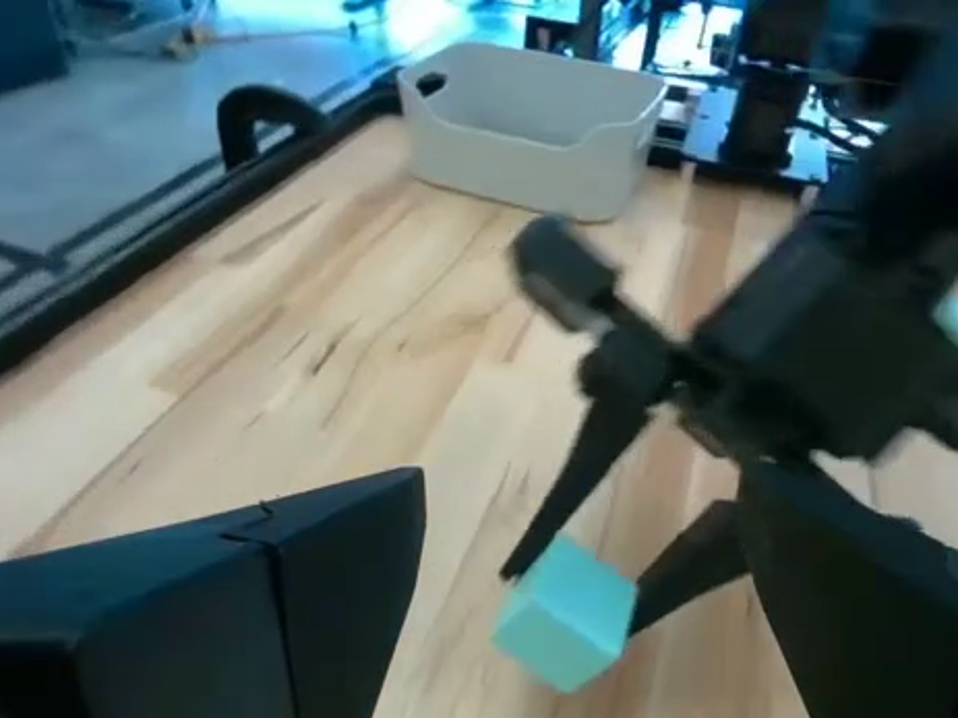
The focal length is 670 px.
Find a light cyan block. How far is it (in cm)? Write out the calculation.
Location: (563, 623)
Endpoints: (531, 670), (605, 565)
Span in the image = sqrt((605 - 531)^2 + (670 - 565)^2) = 128 px
Physical span ≈ 4.1 cm
Distance = focal length * physical span / span in the image = 670 * 4.1 / 128 = 21.5 cm
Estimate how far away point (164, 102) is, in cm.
274.5
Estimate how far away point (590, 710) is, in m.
0.249
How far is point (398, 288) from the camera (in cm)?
44.1
